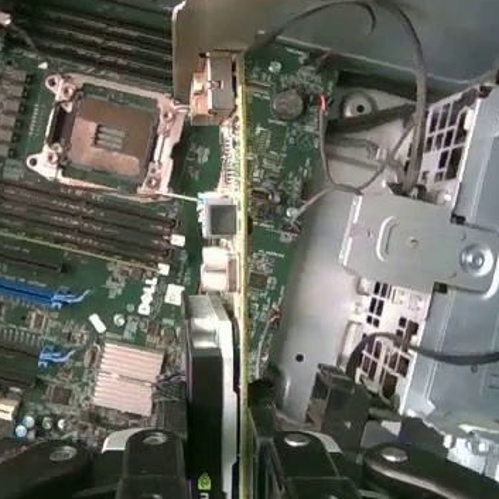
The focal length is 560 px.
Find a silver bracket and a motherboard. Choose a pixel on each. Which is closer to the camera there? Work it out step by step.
Silver bracket: pixel (403, 242), depth: about 31.1 cm
Motherboard: pixel (58, 207), depth: about 38.3 cm
Compare the depths: 31.1 < 38.3
Closer to the camera: silver bracket
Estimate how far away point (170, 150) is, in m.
0.375
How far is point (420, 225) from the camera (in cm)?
31.1
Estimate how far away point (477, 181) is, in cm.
31.3
